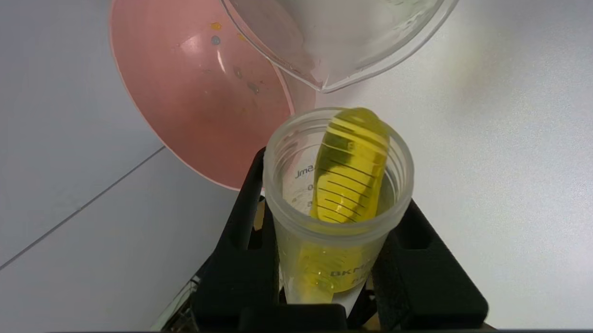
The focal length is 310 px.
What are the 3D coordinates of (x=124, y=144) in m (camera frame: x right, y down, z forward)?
(-0.193, -0.024, 0.341)

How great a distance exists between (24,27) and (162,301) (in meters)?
0.533

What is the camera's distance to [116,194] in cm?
36.2

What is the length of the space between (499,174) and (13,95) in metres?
0.353

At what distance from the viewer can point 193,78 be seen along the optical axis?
255mm

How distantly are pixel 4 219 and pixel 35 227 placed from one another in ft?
0.103

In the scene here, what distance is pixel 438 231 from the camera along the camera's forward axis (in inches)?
10.68

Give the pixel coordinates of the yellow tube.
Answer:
(345, 197)

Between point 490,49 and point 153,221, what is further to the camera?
point 153,221

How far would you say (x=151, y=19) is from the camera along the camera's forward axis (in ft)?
0.675

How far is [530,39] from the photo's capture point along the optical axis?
0.158 meters

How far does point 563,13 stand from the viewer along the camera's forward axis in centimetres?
14.6

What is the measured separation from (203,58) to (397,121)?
161mm

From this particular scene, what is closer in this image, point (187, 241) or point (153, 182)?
point (153, 182)

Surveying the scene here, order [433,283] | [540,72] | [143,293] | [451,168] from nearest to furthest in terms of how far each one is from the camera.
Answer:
1. [433,283]
2. [540,72]
3. [451,168]
4. [143,293]

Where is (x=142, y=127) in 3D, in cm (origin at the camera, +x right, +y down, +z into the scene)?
(-17.9, -4.5, 35.4)

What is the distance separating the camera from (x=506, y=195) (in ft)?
0.716

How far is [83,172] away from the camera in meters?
0.307
